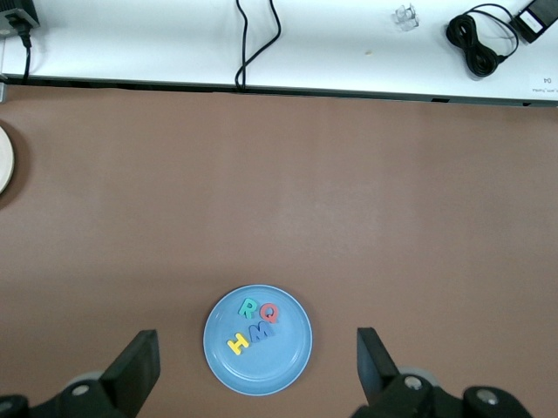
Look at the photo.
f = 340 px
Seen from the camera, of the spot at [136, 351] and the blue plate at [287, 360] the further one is the blue plate at [287, 360].
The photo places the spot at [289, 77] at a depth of 69.7 cm.
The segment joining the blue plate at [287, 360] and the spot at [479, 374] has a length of 37.3 cm.
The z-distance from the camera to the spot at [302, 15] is 71.2 cm.
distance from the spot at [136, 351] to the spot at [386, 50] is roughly 75.8 cm
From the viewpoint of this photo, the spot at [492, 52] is 69.8 cm away.
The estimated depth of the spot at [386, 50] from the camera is 71.1 cm.
